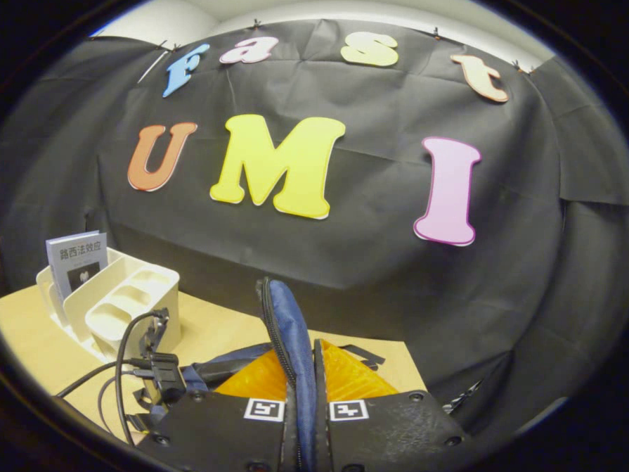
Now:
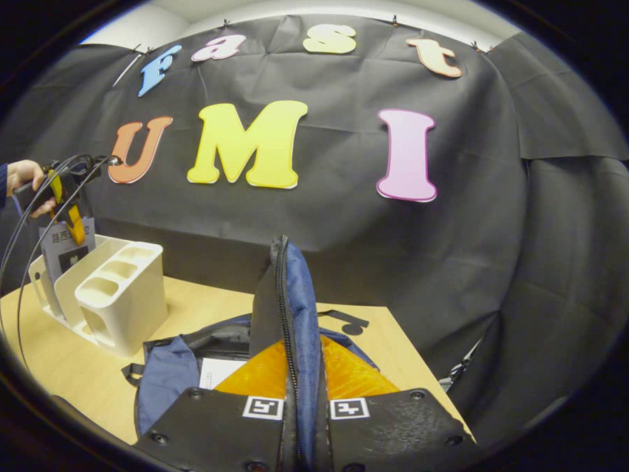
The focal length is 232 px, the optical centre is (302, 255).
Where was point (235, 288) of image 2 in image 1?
[252, 313]
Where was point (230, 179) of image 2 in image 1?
[256, 201]
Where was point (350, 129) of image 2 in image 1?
[390, 157]
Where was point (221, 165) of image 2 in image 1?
[247, 185]
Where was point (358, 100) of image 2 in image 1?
[400, 123]
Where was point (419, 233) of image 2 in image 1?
[449, 275]
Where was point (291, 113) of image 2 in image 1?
[327, 133]
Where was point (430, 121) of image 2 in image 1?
[476, 154]
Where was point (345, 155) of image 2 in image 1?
[383, 186]
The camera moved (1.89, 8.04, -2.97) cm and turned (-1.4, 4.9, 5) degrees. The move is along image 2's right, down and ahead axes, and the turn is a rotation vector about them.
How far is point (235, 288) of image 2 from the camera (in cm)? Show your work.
In image 1: (252, 313)
Lens distortion: too large to triangulate
Depth by eye ~ 66.7 cm
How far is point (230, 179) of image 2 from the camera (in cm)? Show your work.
In image 1: (256, 201)
Lens distortion: too large to triangulate
Depth by eye ~ 59.9 cm
